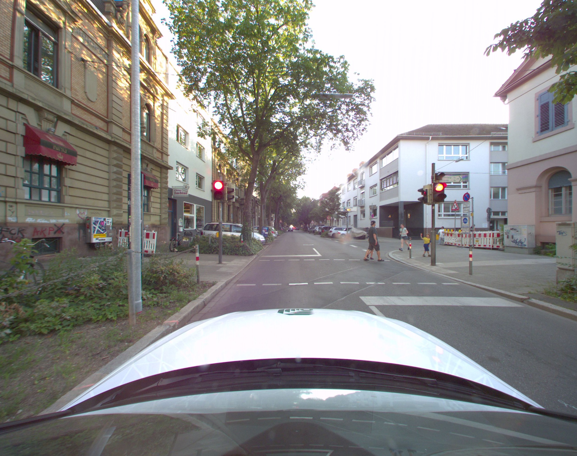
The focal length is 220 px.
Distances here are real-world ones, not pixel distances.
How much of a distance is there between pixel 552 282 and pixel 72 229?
584 inches

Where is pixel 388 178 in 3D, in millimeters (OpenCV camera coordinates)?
(11507, -5703, 25935)

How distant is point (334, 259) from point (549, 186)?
10.7m

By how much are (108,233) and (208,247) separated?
4.19 m

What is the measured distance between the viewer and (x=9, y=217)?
6.32 metres

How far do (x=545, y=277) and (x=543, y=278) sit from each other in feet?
0.43

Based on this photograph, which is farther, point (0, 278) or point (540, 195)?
point (540, 195)

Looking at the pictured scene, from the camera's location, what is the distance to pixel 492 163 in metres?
23.1

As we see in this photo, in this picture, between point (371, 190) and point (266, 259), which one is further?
point (371, 190)

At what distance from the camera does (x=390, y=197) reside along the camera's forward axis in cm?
2525

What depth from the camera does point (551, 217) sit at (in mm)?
9922

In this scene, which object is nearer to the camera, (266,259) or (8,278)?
(8,278)

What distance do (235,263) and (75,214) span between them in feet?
20.7

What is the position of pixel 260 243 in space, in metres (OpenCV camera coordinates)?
(-2.04, 1.05, 13.66)

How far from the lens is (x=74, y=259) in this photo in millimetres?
3898

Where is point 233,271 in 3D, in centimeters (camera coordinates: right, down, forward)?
(-201, 150, 733)

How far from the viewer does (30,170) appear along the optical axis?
6.95 metres

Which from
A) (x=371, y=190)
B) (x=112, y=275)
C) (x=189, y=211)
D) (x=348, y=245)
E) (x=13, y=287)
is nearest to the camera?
(x=13, y=287)

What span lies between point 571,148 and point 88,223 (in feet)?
65.2

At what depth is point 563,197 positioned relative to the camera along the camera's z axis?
9708mm

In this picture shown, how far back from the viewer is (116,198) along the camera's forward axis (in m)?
9.94

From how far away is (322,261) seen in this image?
930cm

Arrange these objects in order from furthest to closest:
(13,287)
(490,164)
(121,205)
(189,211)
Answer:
(490,164)
(189,211)
(121,205)
(13,287)
